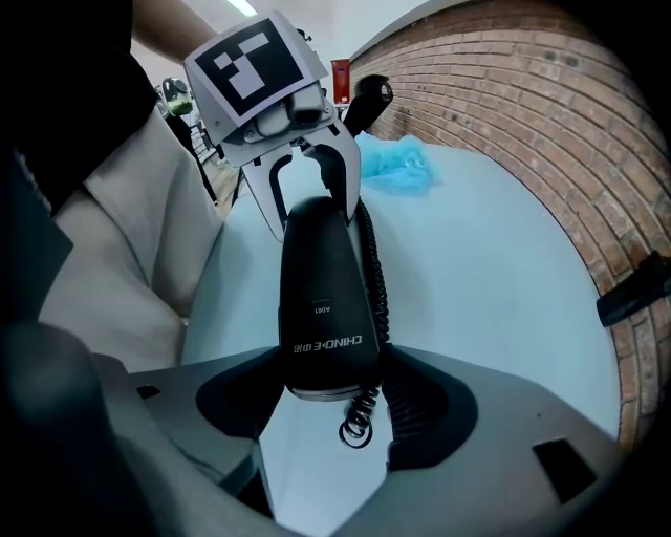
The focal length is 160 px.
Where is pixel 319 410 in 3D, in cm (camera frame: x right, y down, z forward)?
(-1.3, 11.1, 10.1)

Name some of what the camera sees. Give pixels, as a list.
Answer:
- coiled cord (370, 276)

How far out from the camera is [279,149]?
0.12 meters

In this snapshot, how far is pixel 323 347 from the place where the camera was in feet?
0.27

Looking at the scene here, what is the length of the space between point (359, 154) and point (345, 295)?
0.14m

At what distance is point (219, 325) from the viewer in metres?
0.14

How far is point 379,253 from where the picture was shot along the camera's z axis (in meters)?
0.18

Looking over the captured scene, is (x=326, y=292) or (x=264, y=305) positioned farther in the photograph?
(x=264, y=305)

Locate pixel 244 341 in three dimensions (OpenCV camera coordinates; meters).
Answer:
(-0.086, 0.068, 0.132)

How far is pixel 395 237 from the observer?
187 millimetres

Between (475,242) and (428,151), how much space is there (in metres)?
0.35

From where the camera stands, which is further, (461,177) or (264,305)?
(461,177)

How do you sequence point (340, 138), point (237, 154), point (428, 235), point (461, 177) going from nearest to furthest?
point (237, 154), point (340, 138), point (428, 235), point (461, 177)

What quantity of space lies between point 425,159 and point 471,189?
12.8cm

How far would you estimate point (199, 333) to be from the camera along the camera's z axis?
135mm

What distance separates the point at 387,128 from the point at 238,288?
1755 millimetres

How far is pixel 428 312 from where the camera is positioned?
0.14 m

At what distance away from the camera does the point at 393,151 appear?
22.4 centimetres
